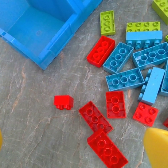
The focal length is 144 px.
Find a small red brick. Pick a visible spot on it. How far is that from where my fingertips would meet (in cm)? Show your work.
Where the fingertips would meet: at (72, 133), depth ~ 9.4 cm
Small red brick: at (63, 101), depth ~ 27.9 cm
Ahead = object depth - fingertip depth = 27.9 - 9.4 = 18.5 cm
Right of the fingertips ~ -1.4 cm
Down from the fingertips ~ 0.6 cm
Straight-line distance = sqrt(ahead**2 + right**2 + down**2) = sqrt(18.5**2 + (-1.4)**2 + 0.6**2) = 18.6 cm
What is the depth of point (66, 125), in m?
0.29
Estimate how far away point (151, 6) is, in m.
0.33
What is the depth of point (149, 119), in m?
0.23
